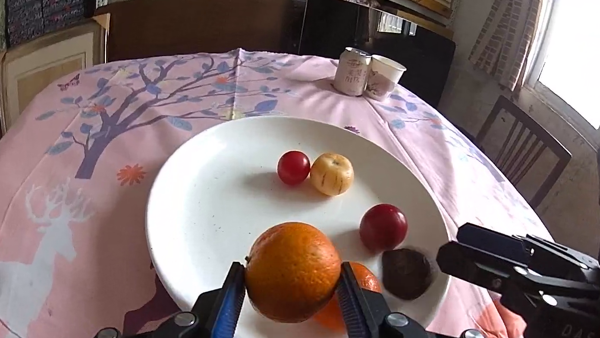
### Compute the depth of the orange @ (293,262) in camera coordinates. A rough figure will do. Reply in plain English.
Its depth is about 4 inches.

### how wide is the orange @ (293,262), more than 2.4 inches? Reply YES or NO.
NO

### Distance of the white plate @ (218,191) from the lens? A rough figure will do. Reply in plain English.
The depth is 9 inches.

